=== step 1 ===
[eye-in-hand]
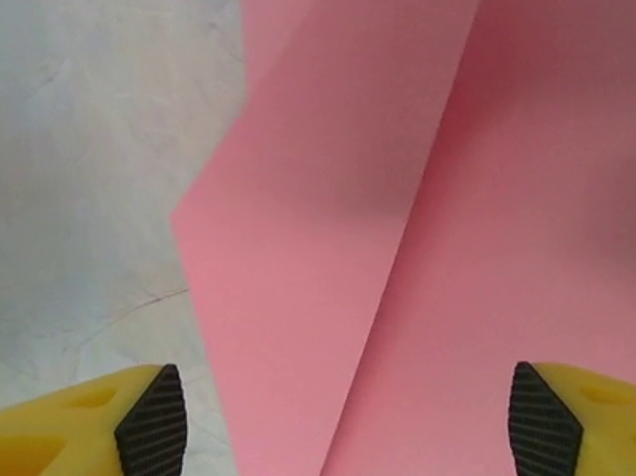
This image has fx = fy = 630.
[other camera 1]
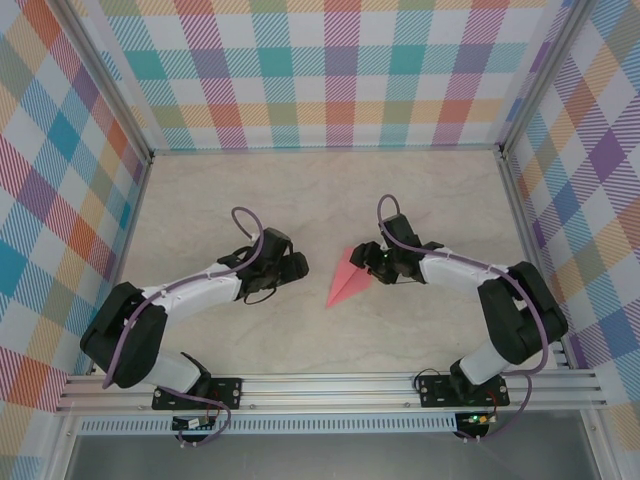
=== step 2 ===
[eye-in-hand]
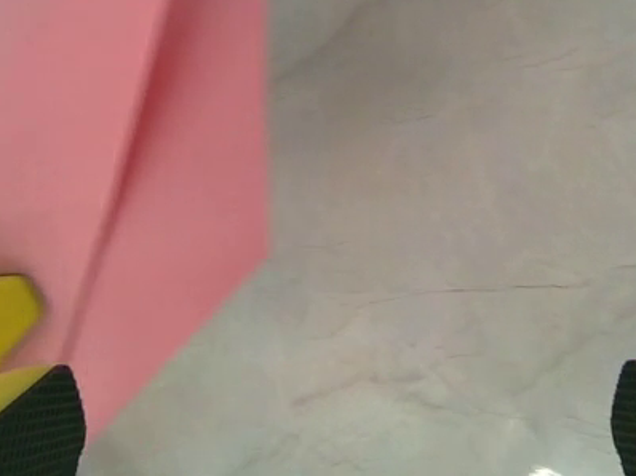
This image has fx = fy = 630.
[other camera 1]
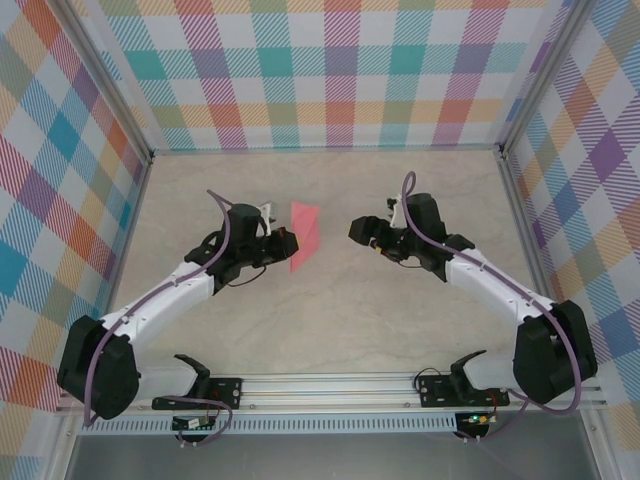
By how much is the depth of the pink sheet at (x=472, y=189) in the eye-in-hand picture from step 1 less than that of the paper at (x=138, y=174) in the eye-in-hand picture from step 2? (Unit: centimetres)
7.1 centimeters.

